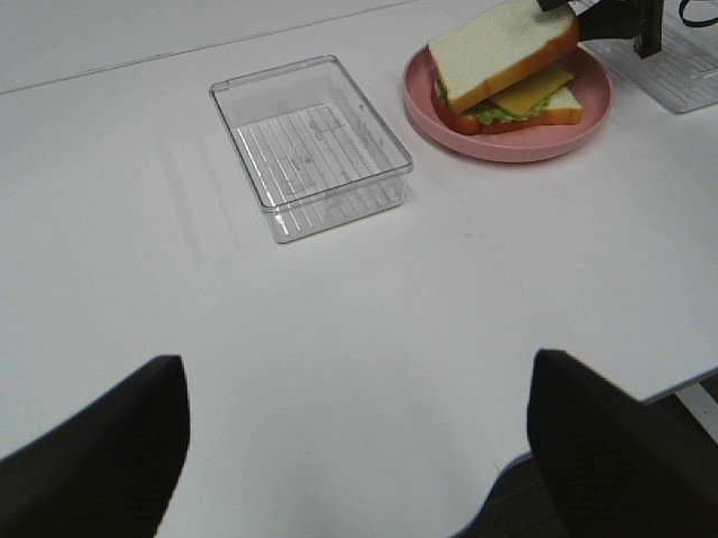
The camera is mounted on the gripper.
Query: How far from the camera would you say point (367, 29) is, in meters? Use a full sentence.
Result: The depth of point (367, 29) is 0.69 m.
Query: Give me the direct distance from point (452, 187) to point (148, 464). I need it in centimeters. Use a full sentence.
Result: The real-world distance between point (452, 187) and point (148, 464) is approximately 44 cm.
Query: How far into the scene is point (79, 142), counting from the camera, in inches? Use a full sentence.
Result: From the lens, point (79, 142) is about 22 in away.
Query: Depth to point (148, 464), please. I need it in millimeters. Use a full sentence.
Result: In this image, the depth of point (148, 464) is roughly 100 mm.
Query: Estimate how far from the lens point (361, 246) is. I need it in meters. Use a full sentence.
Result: The depth of point (361, 246) is 0.47 m.
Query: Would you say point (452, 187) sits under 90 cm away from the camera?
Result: Yep
